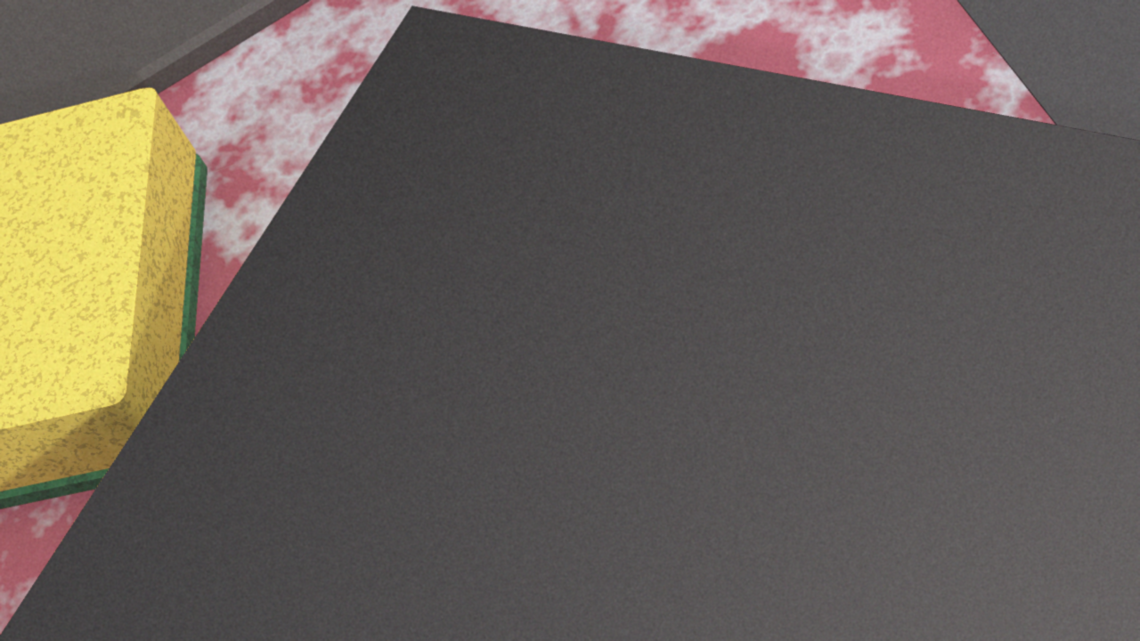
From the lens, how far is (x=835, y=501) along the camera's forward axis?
0.326m

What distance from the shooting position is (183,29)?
50.2 cm

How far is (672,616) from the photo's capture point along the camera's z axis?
1.056 ft

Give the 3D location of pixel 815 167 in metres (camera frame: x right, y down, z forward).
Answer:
(0.048, -0.030, 0.368)

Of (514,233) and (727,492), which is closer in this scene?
(727,492)

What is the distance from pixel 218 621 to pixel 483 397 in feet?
0.209

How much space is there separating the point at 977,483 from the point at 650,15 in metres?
0.189

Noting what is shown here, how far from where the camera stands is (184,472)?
1.212 ft

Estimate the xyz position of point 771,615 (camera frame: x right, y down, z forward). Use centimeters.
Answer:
(3.4, 4.9, 31.7)

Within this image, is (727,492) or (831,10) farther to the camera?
(831,10)

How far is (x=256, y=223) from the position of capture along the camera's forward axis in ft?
1.537

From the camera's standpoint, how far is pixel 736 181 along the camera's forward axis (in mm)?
372

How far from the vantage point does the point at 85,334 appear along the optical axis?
1.371ft

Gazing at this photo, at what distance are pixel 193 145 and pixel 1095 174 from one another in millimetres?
240

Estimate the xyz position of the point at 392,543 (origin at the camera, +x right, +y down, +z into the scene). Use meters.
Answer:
(-0.032, 0.041, 0.346)

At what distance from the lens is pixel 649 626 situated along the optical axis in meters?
0.322

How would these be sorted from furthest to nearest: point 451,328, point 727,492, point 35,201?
point 35,201
point 451,328
point 727,492

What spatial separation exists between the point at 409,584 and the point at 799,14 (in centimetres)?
18.8

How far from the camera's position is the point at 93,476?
0.429 metres

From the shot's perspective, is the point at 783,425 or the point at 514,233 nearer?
the point at 783,425

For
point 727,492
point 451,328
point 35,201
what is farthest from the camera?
point 35,201

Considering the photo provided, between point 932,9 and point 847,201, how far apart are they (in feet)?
0.339

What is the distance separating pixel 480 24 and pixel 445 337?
0.084 meters
